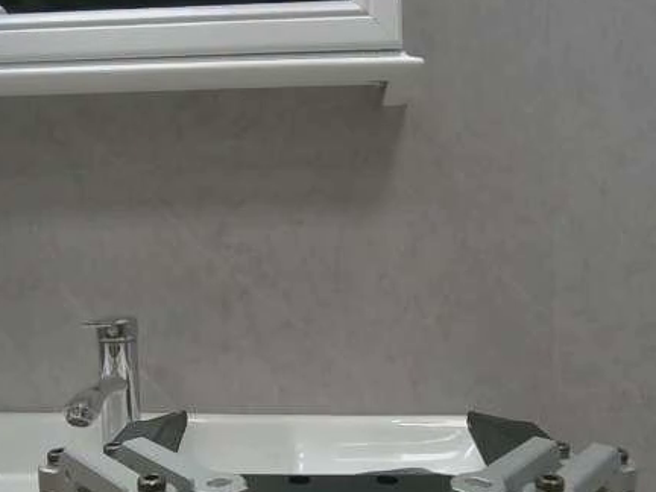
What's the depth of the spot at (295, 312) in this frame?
Approx. 694 millimeters
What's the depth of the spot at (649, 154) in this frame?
Approx. 700 millimeters
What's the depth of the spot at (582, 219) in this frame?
Approx. 697 millimeters
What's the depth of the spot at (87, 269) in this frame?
Approx. 699 millimeters
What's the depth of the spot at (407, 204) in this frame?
Approx. 700 millimeters
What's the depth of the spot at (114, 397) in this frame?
Approx. 606 millimeters
